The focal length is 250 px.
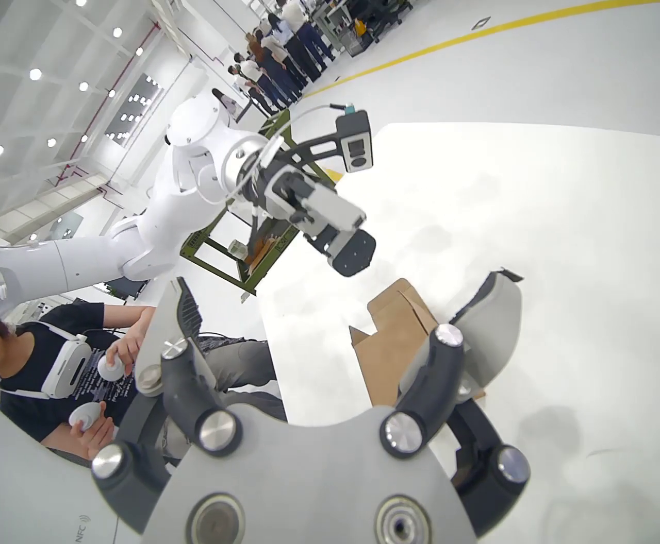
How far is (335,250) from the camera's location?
0.923ft

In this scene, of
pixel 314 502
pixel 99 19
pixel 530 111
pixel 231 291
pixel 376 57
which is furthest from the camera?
pixel 99 19

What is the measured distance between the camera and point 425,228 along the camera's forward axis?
1.280ft

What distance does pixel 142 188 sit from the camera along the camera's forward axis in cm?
521.3

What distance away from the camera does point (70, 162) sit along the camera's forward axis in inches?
184.65

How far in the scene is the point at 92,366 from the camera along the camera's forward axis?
63.2cm

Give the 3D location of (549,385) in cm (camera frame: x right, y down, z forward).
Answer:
(21.0, 11.4, 20.0)

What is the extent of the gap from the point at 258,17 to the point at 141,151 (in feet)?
11.71

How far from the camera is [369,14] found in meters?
3.02

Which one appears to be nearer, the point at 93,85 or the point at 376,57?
the point at 376,57

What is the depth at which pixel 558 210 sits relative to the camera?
0.26 m

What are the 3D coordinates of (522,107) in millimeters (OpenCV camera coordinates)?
(976, -722, 1066)

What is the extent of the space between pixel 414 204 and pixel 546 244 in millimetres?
215

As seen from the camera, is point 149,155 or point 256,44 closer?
point 256,44

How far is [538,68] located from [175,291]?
1.81m

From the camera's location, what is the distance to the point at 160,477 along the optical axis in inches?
2.45

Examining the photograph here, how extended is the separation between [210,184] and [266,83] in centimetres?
509.0
